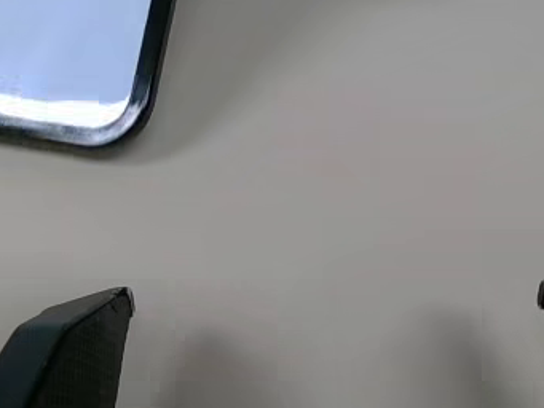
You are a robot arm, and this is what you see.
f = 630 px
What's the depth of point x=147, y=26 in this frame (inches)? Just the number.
6.7
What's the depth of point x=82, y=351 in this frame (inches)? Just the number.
3.1
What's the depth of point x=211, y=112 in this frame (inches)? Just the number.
7.1
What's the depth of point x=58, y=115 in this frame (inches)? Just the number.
6.5
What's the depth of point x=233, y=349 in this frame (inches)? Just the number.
5.1
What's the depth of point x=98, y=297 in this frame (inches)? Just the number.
3.8
